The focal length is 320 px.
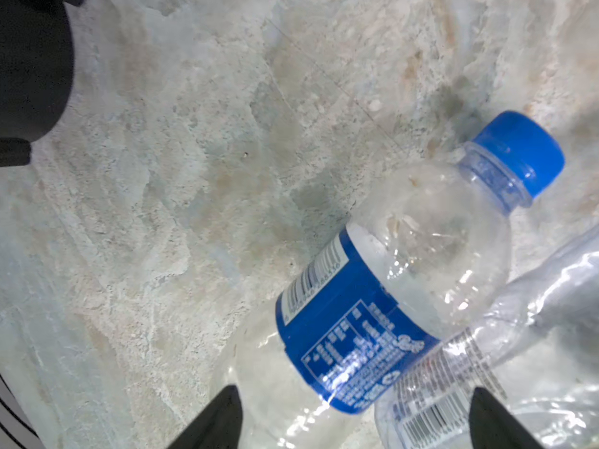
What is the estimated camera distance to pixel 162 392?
0.755 feet

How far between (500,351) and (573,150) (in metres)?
0.08

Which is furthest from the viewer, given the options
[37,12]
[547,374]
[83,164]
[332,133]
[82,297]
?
[82,297]

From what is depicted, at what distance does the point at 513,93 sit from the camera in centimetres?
12.0

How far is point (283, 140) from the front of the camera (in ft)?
0.53

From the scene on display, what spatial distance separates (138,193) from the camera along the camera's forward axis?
199mm

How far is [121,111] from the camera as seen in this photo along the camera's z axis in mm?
190

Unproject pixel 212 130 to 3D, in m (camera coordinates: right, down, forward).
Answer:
(-0.042, -0.045, 0.174)

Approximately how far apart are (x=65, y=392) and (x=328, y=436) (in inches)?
8.92

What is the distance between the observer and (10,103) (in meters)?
0.18

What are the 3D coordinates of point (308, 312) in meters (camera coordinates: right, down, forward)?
(0.004, 0.029, 0.115)

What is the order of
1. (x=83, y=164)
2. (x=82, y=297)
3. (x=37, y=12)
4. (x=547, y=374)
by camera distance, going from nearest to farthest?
1. (x=547, y=374)
2. (x=37, y=12)
3. (x=83, y=164)
4. (x=82, y=297)

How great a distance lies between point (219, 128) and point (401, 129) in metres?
0.09

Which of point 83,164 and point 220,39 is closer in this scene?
point 220,39

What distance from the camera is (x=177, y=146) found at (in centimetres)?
18.3

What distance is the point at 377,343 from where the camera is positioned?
4.09 inches

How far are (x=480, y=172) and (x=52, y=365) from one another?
29.9 cm

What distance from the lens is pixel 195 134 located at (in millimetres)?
178

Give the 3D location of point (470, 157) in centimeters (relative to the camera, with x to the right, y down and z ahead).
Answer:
(6.2, -2.3, 10.7)

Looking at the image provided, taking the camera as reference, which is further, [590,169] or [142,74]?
[142,74]

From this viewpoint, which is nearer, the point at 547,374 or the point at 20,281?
the point at 547,374

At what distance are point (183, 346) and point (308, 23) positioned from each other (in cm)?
18.5
